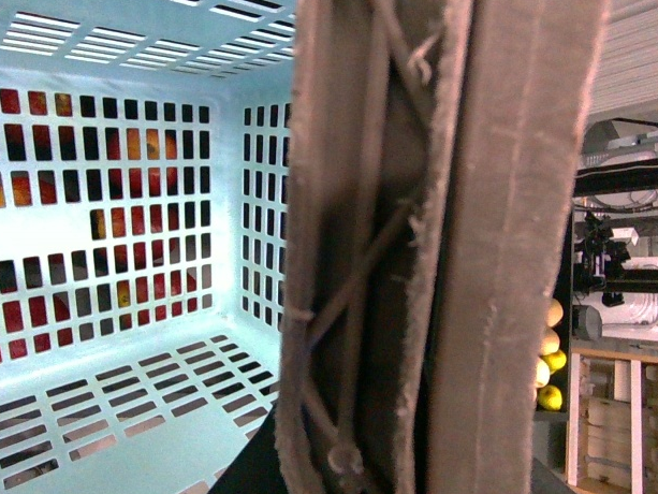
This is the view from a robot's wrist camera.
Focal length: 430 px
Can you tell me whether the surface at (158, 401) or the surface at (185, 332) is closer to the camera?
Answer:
The surface at (158, 401)
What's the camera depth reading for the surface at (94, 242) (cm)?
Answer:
29.4 cm
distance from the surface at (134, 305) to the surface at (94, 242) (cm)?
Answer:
6.0 cm
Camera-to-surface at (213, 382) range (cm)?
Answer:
30.8 cm
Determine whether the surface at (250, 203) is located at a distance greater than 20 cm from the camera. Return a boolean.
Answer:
True
